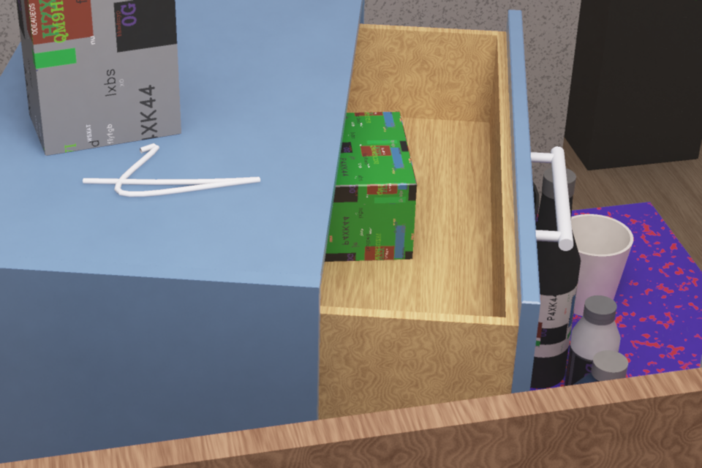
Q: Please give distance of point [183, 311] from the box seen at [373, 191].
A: 0.239 meters.
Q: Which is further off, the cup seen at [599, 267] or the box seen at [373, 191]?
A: The cup.
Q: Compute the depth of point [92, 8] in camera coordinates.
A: 0.976 meters.
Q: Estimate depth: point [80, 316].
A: 0.928 meters.
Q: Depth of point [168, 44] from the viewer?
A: 1.011 meters.
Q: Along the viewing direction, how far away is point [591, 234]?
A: 1.554 meters.
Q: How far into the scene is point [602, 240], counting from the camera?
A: 1.554 meters.
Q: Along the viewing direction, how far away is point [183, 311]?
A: 0.920 meters.
